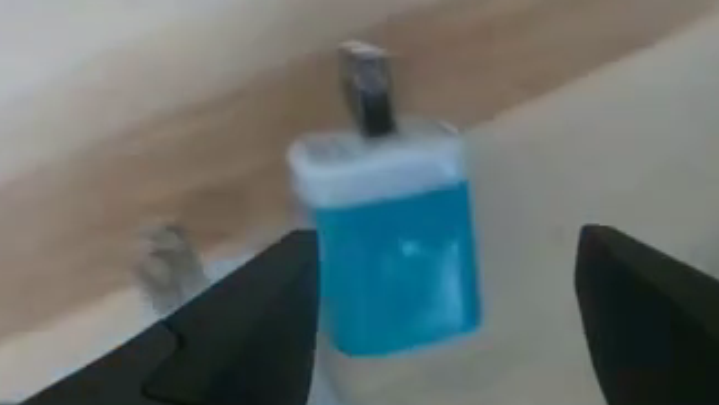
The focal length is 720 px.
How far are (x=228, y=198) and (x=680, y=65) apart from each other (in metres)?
0.095

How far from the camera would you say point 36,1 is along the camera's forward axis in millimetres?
132

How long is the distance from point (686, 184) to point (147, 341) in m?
0.120

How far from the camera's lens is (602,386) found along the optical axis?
0.097 meters

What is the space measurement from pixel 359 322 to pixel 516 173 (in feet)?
0.149

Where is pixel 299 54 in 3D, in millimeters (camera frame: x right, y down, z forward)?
(-11, -29, 137)

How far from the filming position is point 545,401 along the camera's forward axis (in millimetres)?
162

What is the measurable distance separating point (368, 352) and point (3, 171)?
0.078 metres

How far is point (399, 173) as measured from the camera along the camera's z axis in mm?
124

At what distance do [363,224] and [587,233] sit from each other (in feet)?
0.126

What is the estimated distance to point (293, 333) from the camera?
0.291 ft

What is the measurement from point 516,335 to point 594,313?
59 mm

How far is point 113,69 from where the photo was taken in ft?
0.446

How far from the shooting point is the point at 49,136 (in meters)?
0.139

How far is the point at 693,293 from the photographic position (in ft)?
0.261

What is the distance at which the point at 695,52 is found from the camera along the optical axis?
5.53 inches

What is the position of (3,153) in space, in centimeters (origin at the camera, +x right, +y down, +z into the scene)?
(-6.8, -1.0, 14.0)

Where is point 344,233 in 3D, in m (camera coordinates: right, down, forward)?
(-0.002, 0.005, 0.125)
